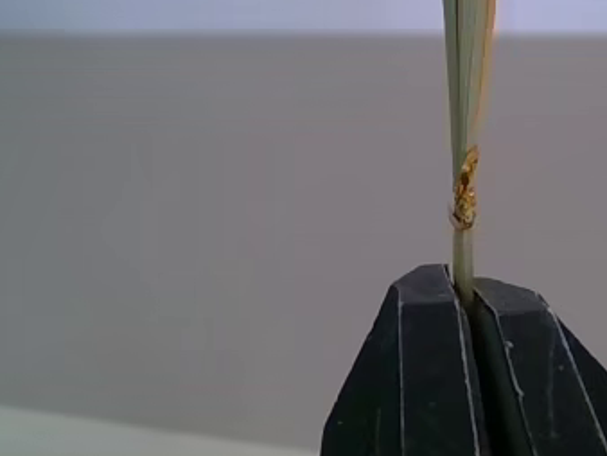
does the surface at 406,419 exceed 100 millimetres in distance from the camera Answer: No.
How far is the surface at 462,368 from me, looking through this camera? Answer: 66 millimetres.
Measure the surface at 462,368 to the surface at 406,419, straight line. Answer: 8 millimetres.
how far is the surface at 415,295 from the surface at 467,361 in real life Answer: 15 millimetres.
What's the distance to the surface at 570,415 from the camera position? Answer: 64 millimetres.
